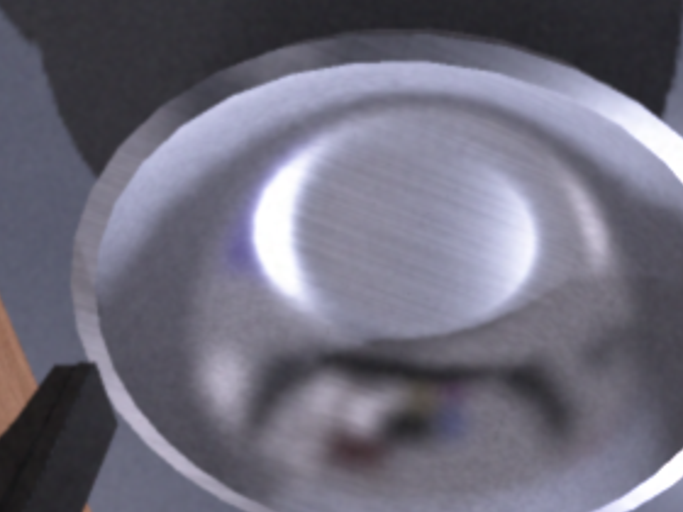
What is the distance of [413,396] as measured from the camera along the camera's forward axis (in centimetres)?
13.6

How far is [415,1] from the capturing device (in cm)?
10.2

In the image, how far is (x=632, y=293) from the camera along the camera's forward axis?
4.46 inches

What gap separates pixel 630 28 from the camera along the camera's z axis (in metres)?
0.099

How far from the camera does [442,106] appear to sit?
105 mm

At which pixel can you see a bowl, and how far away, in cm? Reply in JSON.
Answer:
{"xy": [418, 293], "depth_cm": 12.8}

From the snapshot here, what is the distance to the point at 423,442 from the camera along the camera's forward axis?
0.442 ft

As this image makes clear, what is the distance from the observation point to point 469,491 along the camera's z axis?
0.427 ft

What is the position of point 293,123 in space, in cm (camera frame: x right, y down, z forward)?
(-0.6, -1.8, 10.8)

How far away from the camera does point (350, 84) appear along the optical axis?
100 millimetres
